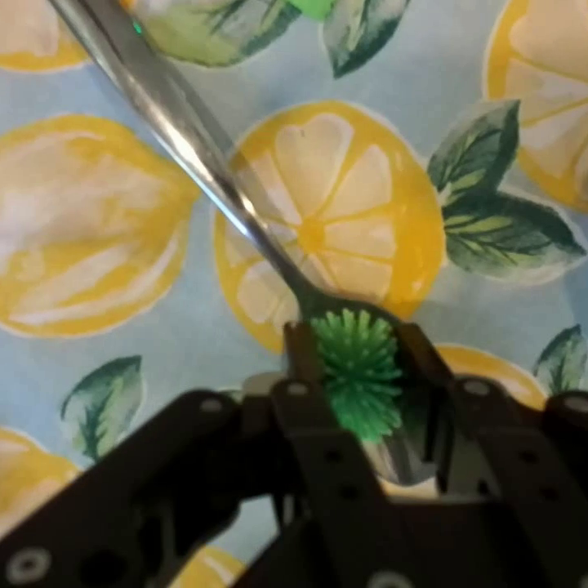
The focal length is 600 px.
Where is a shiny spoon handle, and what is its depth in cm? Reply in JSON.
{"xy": [109, 33], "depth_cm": 17.3}
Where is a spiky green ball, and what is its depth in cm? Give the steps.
Location: (355, 336)
Edge pixels: (348, 310), (376, 439)
Span in pixels = √((376 − 348)² + (439 − 310)²) = 132 px
Real span ≈ 3.7 cm
Distance from the camera = focal length × real span ÷ span in pixels = 600 × 3.7 ÷ 132 = 16.8 cm
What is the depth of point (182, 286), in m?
0.191
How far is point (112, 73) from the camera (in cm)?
17.6
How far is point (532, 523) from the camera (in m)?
0.081
